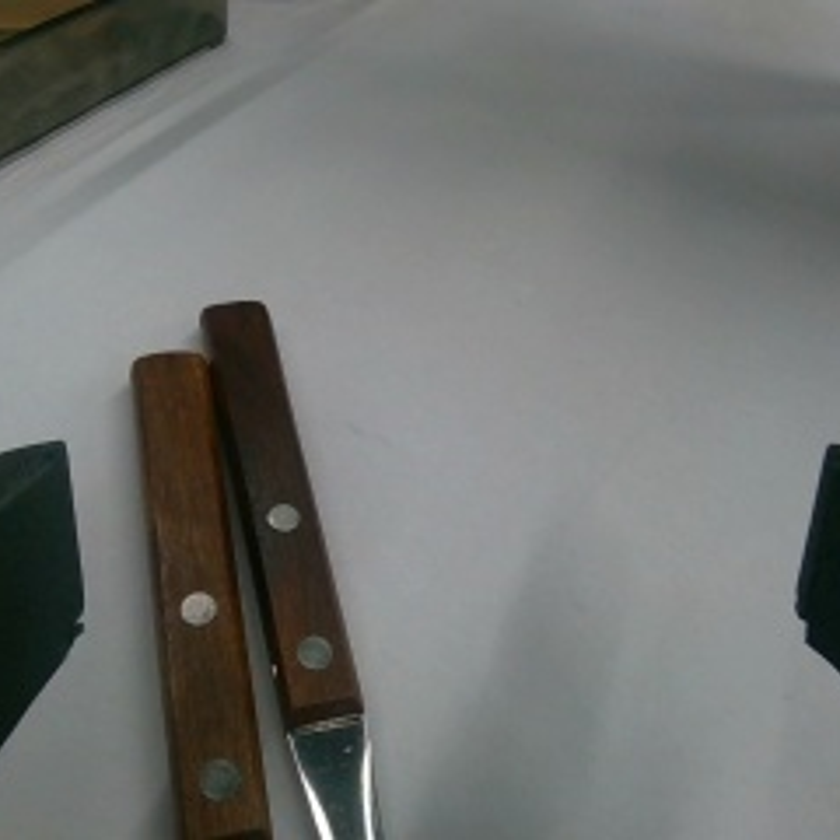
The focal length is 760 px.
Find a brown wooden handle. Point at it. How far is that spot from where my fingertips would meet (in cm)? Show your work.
Where the fingertips would meet: at (436, 463), depth ≈ 11.2 cm
Brown wooden handle: at (194, 579), depth ≈ 12.9 cm
Ahead = object depth − fingertip depth = 12.9 − 11.2 = 1.7 cm
Right of the fingertips ≈ -4.0 cm
Down from the fingertips ≈ 2.1 cm
Total distance = √(ahead² + right² + down²) = √(1.7² + (-4.0)² + 2.1²) = 4.8 cm
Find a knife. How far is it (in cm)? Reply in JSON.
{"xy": [320, 691], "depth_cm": 12.0}
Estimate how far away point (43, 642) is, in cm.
7.9
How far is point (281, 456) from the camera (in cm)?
15.0
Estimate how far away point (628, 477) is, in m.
0.170
